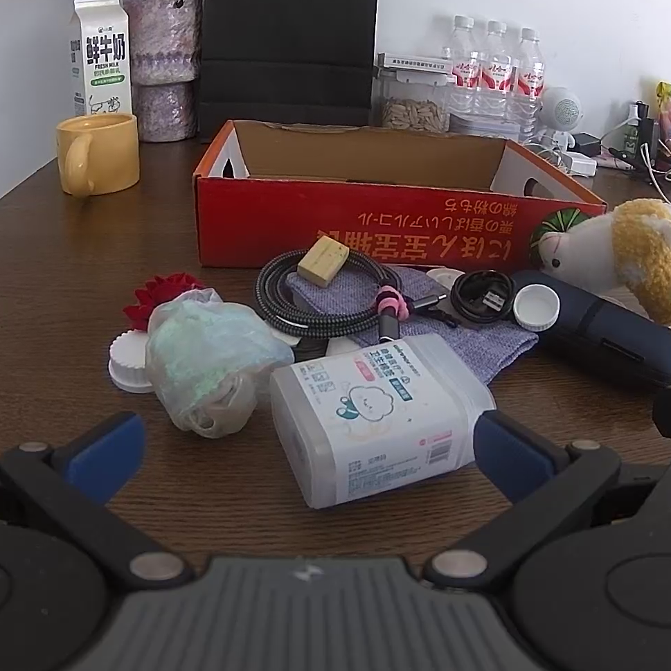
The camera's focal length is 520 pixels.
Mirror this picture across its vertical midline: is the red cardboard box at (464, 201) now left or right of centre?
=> left
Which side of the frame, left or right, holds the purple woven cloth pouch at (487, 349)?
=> right
